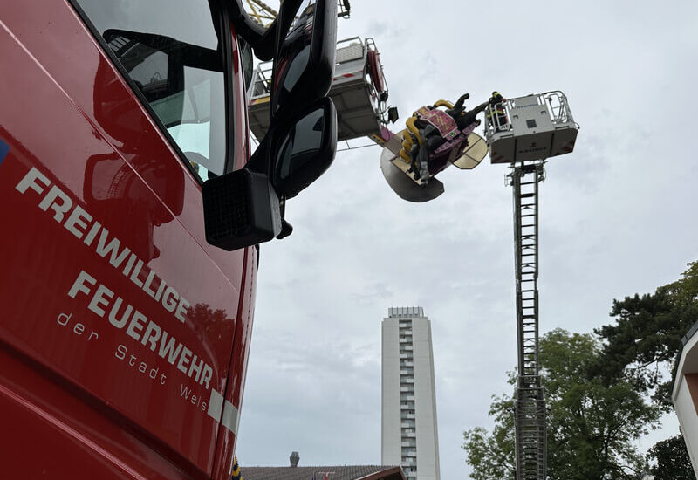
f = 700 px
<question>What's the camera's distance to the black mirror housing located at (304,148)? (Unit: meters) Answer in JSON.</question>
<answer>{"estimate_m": 1.48}</answer>
